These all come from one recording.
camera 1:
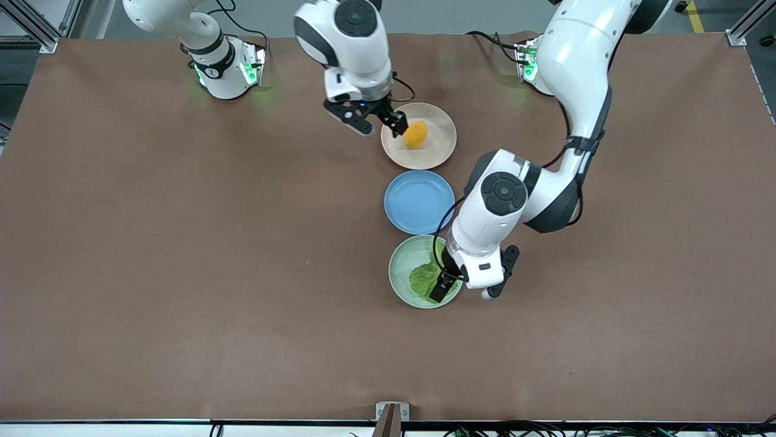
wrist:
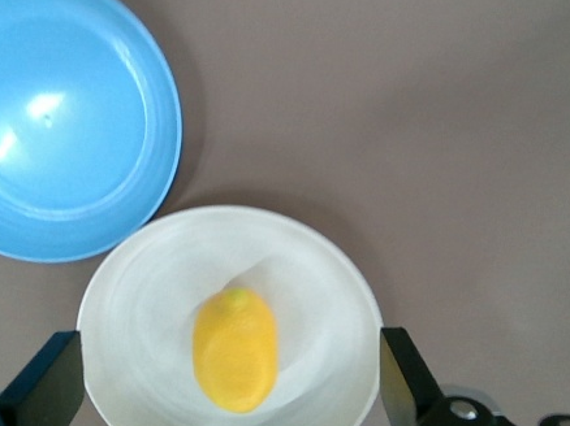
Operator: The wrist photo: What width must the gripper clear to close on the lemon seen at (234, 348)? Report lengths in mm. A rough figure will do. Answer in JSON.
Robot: {"result_mm": 58}
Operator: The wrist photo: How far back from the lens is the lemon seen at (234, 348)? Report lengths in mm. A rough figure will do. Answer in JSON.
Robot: {"result_mm": 325}
